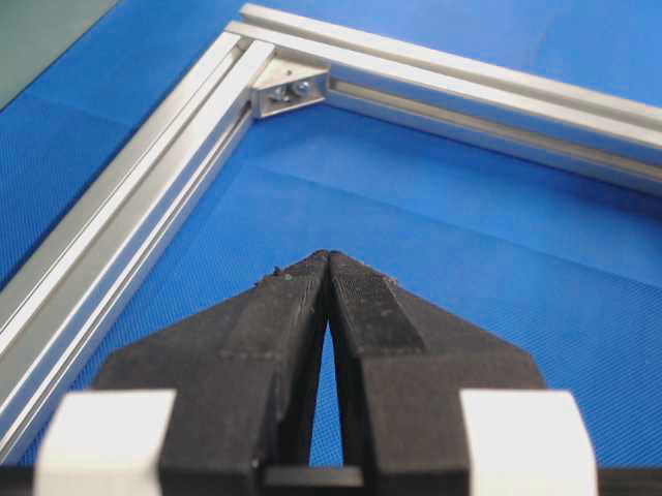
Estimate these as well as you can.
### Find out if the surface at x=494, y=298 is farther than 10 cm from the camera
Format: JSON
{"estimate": true}

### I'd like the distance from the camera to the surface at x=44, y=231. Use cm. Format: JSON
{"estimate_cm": 28.6}

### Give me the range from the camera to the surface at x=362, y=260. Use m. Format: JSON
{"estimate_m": 0.282}

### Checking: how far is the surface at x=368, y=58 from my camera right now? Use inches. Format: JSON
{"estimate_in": 13.2}

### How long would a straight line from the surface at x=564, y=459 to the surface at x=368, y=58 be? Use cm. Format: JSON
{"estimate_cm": 29.6}

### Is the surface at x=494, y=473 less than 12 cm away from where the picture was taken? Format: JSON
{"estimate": true}

